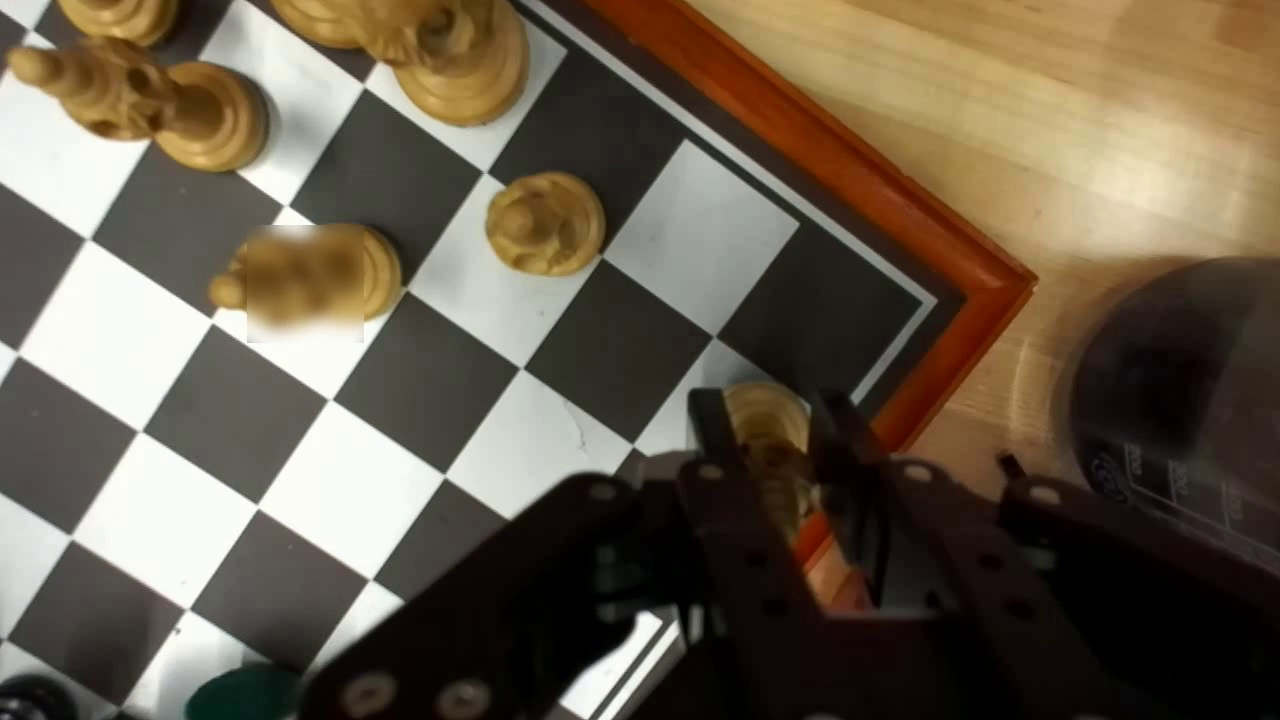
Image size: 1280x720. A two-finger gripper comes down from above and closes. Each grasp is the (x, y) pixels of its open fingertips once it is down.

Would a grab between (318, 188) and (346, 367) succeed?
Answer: Yes

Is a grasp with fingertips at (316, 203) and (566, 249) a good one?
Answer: No

